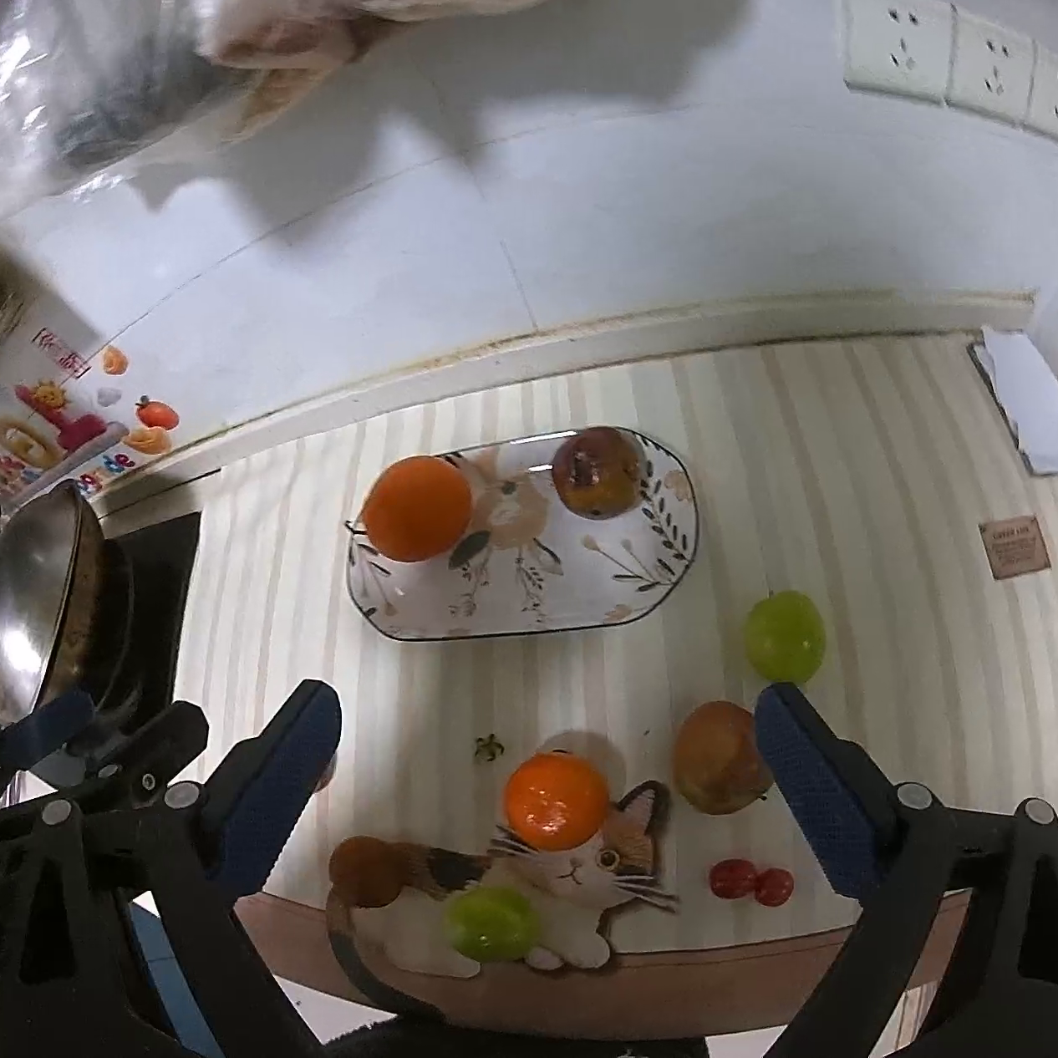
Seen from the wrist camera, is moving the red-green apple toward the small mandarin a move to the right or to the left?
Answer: left
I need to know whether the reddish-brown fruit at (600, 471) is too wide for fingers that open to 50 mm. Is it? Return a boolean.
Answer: true
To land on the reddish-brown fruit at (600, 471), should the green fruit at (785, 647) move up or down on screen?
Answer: up
